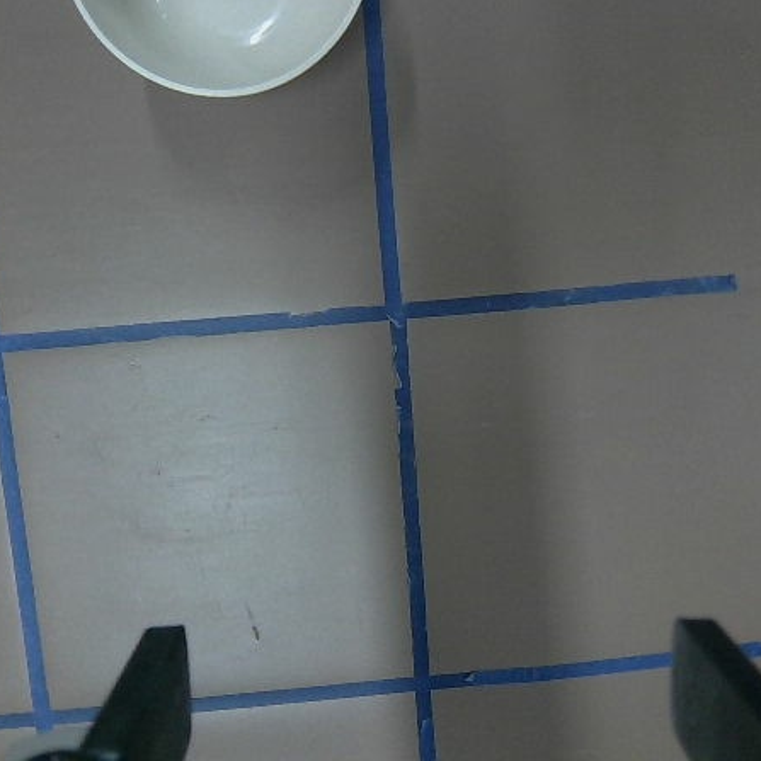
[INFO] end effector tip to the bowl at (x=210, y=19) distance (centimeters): 39.0
